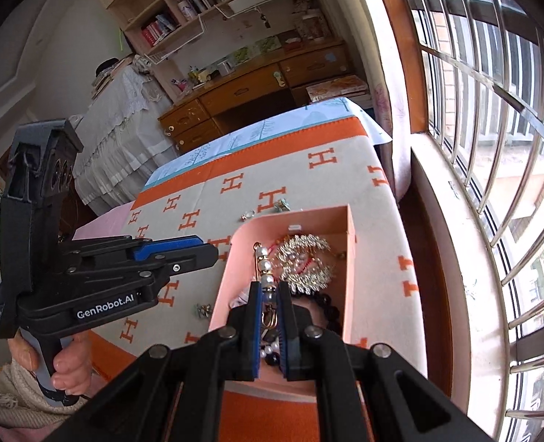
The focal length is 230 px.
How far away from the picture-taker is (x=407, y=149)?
0.711 meters

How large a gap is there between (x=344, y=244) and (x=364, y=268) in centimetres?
3.5

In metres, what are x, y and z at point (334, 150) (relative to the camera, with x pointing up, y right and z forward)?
(0.119, 0.105, 0.353)

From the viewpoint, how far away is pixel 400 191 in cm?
86.0

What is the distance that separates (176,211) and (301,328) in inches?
16.94

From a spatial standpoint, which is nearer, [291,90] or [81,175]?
[291,90]

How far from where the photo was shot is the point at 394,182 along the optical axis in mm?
812

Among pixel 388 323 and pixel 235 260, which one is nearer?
pixel 388 323

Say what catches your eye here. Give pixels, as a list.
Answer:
- pearl pin (264,263)

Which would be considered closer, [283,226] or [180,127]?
[283,226]

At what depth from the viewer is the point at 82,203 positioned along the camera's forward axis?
6.374 feet

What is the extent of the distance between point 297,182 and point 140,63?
152.9 cm

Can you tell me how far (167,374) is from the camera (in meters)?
0.057

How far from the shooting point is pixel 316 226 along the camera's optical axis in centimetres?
24.6

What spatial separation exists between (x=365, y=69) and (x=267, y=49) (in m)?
1.028

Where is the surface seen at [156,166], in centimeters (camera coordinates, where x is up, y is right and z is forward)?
(39.6, -82.4, 142.1)

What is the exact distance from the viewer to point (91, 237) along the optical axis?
3.442ft

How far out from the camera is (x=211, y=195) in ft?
1.391
